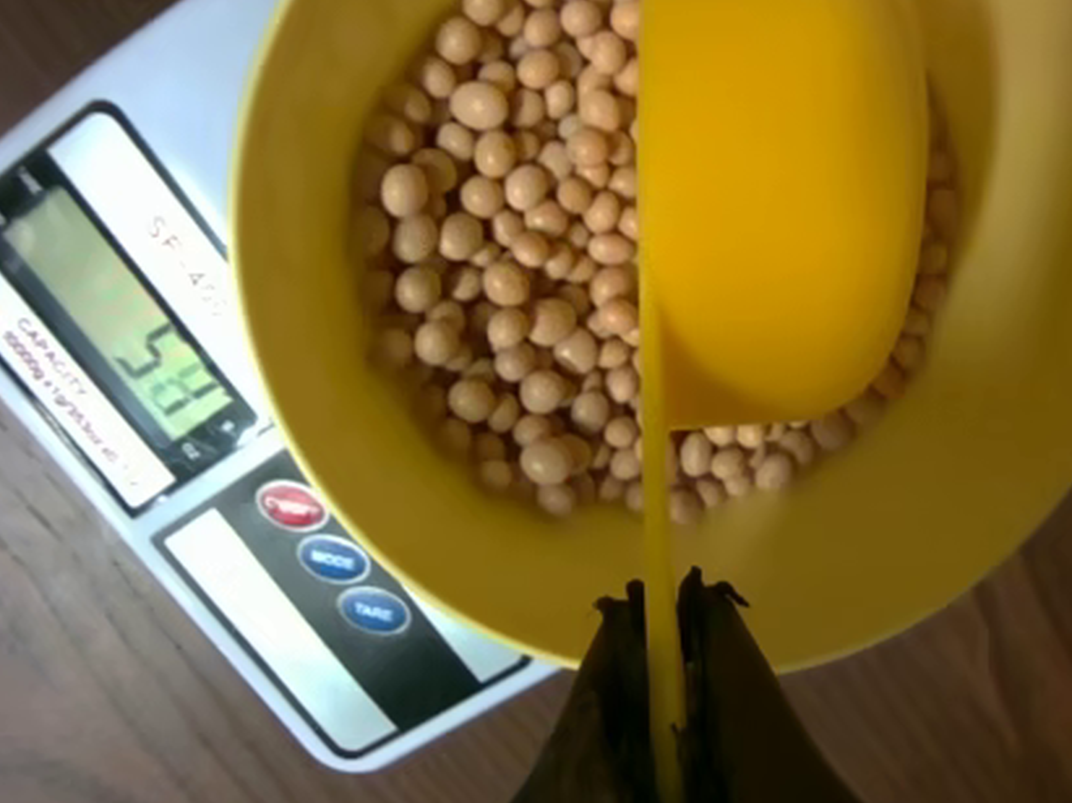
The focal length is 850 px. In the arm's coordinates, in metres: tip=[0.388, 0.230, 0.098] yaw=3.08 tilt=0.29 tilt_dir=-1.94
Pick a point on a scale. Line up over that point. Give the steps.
Scale: at (61, 251)
Where the gripper would land: (615, 494)
Offset right in the picture ≈ -0.107 m
Offset up in the picture ≈ 0.045 m
Picture right, in the arm's axes = (cos(yaw), sin(yaw)) = (cos(3.08), sin(3.08)) = (-0.998, 0.062)
Picture up, in the arm's axes = (-sin(yaw), cos(yaw)) = (-0.062, -0.998)
Move = offset right × picture right + offset up × picture up = -0.107 × (-0.998, 0.062) + 0.045 × (-0.062, -0.998) = (0.104, -0.052) m
Target = tip + move = (0.388, 0.230) + (0.104, -0.052) = (0.492, 0.178) m
Length of the move = √(0.104² + (-0.052)²) = 0.116 m
Lined up already (within 0.02 m)? 0.116 ≥ 0.02, so no
